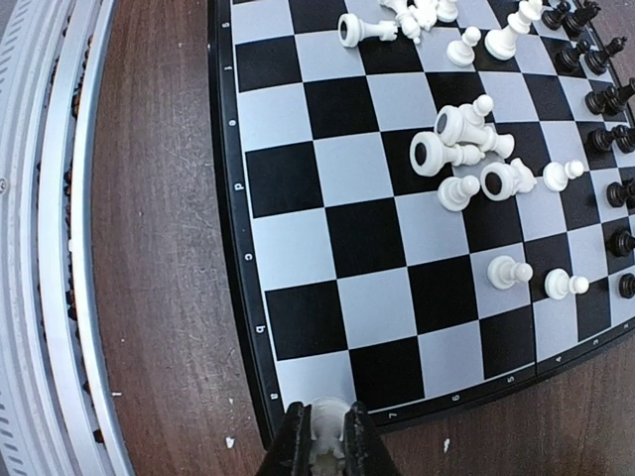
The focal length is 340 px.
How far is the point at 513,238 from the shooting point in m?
0.148

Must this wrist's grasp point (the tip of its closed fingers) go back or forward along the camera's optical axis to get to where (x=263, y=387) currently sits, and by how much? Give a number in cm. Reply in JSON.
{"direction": "forward", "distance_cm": 4.6}

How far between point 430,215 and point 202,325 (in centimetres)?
12.1

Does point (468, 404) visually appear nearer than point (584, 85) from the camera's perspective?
Yes

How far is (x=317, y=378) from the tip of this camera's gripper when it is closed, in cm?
4.8

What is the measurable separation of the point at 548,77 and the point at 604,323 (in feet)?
0.498

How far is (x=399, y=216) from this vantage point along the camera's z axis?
5.79 inches

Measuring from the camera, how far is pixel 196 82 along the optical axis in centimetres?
16.8

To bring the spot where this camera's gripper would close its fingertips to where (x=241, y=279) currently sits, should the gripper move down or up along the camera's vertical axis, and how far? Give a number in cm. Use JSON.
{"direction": "up", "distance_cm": 3.6}

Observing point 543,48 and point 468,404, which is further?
point 543,48

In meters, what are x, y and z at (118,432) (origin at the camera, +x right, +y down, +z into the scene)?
(-0.118, 0.114, 0.147)

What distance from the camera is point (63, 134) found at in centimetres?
16.3

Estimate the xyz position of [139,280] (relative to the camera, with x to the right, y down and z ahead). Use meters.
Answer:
(-0.095, 0.023, 0.157)

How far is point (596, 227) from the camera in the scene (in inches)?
5.92

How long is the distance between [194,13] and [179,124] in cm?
8.3

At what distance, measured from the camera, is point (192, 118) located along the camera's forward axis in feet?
0.545

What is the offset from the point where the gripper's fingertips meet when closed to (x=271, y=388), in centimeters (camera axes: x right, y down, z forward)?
(-2.4, 1.3, 4.6)

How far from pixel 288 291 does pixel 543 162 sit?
0.148m

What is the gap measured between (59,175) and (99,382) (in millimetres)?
126

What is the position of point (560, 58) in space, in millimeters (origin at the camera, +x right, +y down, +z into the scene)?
(155, -116, 161)

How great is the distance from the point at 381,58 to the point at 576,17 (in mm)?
164

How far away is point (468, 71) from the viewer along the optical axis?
0.512 feet

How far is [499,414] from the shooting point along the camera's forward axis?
0.155 metres

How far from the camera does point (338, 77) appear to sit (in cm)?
15.3
